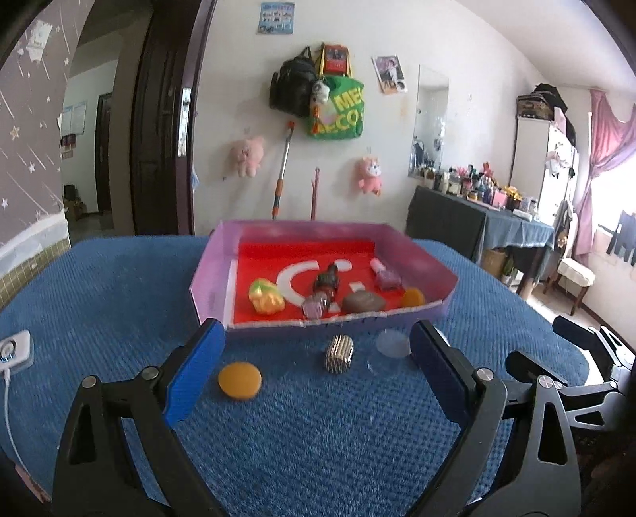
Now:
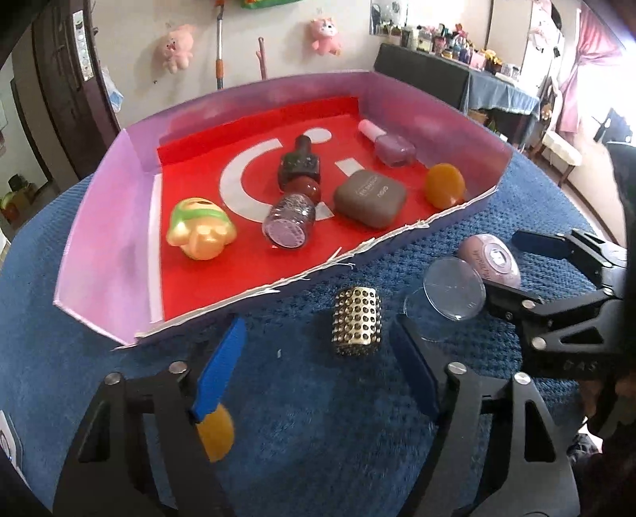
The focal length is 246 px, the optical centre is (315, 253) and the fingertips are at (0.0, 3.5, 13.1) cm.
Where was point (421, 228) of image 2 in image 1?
[382, 316]
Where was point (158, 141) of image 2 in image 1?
[239, 239]
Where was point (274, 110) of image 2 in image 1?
[318, 242]
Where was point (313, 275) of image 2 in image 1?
[322, 327]
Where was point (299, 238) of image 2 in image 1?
[318, 314]
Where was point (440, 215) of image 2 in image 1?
[397, 312]
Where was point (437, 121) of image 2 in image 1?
[423, 263]
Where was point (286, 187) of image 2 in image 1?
[316, 290]
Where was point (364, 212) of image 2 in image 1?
[357, 309]
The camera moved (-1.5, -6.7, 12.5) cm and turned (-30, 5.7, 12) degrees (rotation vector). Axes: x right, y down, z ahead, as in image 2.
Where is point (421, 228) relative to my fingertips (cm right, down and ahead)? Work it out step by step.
Match in image 1: (382, 316)
Lens distortion: small
With the camera's turn undone = (382, 316) rotated by (30, -5.7, -12) degrees = (355, 172)
Disparity in x = 355 − 421 = -66 px
Pixels from centre = 355 − 315 = 40 px
Depth = (focal length × move right − pixels from centre × move ahead) / disparity = (246 × (-1.5) − 40 × 12.5) / (-66) = (-369 − 500) / (-66) = -869 / (-66) = 13.2 cm
Right of the camera ≈ 6.1 cm
Down from the camera ≈ -1.5 cm
Offset = (right, down, depth) − fingertips = (6.1, -1.5, 13.2) − (0.0, 3.5, 13.1) = (6.1, -5.0, 0.1) cm
Is that point where the fingertips would close? no
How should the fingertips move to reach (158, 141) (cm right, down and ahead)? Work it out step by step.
Match in image 1: (239, 239)
Lens distortion: too large to triangulate
Depth by eye ≈ 21.5 cm
Right of the camera ≈ -17.8 cm
Down from the camera ≈ -12.7 cm
Offset = (right, down, depth) − fingertips = (-17.8, -12.7, 21.5) − (0.0, 3.5, 13.1) = (-17.8, -16.2, 8.4) cm
Is that point where the fingertips would close? no
